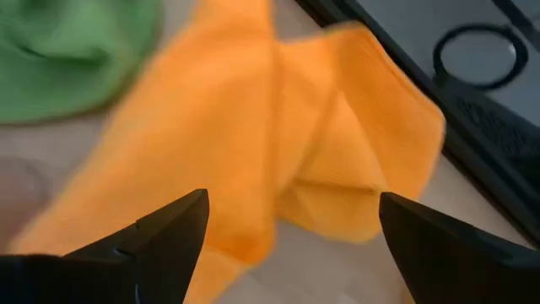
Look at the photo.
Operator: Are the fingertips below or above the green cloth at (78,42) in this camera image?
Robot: below
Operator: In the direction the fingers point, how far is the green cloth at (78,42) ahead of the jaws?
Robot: 4.6 cm
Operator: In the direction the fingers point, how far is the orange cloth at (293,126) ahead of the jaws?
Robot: 5.4 cm
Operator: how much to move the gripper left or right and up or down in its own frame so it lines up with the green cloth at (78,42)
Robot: 10.4 cm left; 6.0 cm up
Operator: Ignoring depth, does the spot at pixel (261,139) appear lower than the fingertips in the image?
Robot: no
